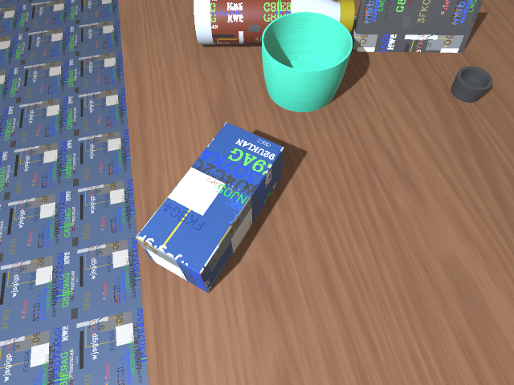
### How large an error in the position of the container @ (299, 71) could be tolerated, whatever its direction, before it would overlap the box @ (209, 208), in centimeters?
6

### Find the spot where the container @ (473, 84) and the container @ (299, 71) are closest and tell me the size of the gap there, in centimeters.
10

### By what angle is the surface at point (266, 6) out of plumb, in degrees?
56

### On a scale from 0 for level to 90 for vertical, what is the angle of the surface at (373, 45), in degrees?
74

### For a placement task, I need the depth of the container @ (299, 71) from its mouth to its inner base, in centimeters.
5

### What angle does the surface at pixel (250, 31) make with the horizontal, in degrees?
86

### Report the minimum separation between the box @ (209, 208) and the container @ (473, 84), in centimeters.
19

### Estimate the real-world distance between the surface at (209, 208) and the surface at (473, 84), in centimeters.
28

